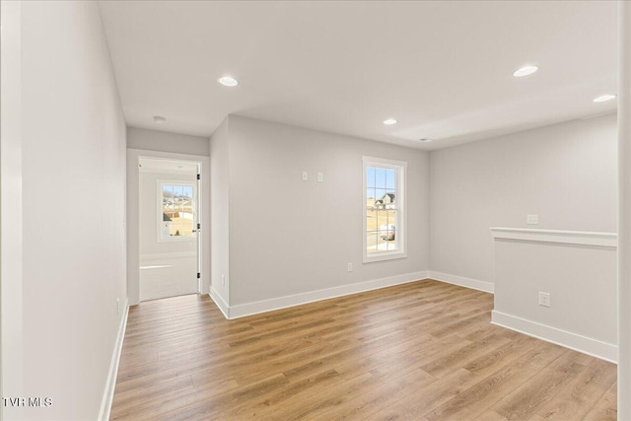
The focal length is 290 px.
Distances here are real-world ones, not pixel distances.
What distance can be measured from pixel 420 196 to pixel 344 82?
3.46 metres

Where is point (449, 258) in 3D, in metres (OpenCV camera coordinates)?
(2.40, 0.87, 5.19)

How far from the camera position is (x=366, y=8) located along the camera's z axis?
166 centimetres

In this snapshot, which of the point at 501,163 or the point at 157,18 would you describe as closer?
the point at 157,18

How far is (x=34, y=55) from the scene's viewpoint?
721 mm

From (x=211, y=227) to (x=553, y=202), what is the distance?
15.9 feet

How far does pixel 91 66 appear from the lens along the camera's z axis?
4.83ft

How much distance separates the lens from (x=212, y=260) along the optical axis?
4.39 metres

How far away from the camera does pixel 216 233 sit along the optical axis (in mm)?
4137

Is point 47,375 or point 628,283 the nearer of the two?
point 628,283

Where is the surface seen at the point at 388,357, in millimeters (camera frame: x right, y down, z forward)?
(642, 1284, 2525)

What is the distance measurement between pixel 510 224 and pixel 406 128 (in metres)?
2.13

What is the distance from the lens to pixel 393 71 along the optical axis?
2.43m

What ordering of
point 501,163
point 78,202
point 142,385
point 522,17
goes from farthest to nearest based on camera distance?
point 501,163
point 142,385
point 522,17
point 78,202

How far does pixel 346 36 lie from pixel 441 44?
683 mm

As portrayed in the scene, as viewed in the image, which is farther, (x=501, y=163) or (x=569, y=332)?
(x=501, y=163)

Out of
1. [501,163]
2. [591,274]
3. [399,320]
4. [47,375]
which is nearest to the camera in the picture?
[47,375]

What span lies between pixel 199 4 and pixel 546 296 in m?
3.81

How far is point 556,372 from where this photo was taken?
2.30 meters

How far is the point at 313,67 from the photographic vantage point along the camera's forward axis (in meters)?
2.35

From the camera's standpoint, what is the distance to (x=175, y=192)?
809 cm

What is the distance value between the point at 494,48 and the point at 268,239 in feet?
9.66

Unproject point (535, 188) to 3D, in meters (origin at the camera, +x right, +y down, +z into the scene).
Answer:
(3.11, -0.31, 4.08)
